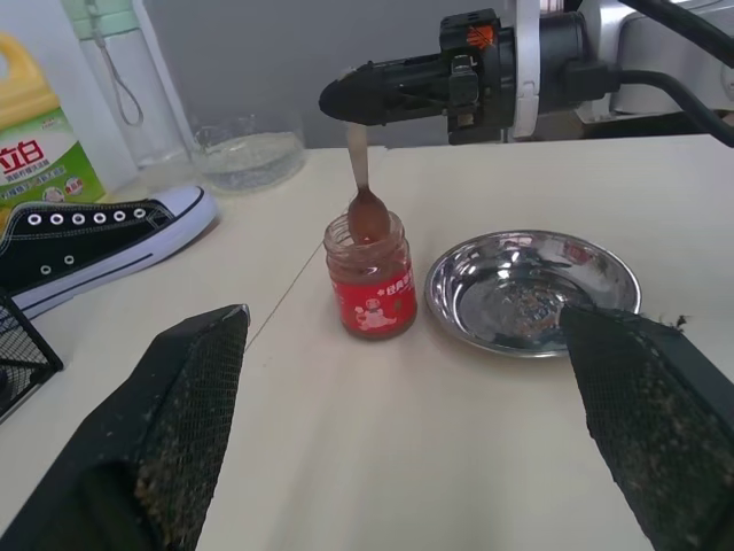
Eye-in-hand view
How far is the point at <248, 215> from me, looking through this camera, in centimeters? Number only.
53

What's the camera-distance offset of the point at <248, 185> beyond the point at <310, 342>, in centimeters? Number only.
25

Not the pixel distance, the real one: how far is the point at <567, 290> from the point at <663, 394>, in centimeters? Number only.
27

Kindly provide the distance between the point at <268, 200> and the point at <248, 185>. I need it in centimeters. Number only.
5

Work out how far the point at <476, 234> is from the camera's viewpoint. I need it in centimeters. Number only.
41

